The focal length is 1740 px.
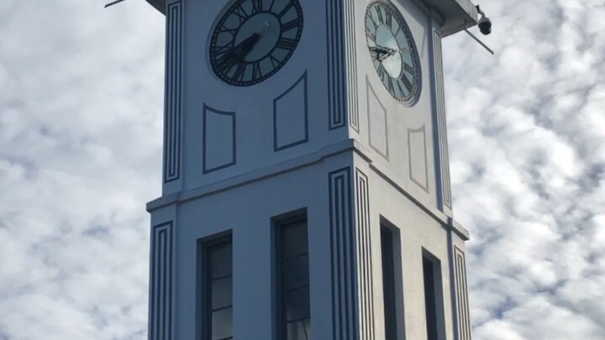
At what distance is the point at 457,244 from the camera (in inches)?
1106

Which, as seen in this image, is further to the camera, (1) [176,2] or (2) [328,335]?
(1) [176,2]

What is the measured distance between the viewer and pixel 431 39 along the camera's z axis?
29906 mm

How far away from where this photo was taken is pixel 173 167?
2794cm

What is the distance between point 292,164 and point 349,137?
0.99 m

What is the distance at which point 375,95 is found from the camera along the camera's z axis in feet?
90.2

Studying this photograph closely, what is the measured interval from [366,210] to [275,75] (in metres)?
3.12

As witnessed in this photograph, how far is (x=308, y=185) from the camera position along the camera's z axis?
26.2m

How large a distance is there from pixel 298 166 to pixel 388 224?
5.35 ft

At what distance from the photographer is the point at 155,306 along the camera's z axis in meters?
26.8

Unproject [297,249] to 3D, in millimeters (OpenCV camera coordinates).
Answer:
(-70, 1203, 26141)

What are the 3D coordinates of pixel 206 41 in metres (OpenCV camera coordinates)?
(-1.59, -2.13, 28.77)

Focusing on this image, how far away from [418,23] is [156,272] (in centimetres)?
647

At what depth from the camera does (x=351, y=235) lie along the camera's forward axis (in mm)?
25344

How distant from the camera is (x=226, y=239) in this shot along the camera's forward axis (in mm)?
26922

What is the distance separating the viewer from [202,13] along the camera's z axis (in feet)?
95.5

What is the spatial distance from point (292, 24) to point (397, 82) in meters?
2.00

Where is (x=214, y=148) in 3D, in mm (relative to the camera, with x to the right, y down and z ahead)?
(-1398, -348, 27625)

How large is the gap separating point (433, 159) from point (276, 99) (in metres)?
3.03
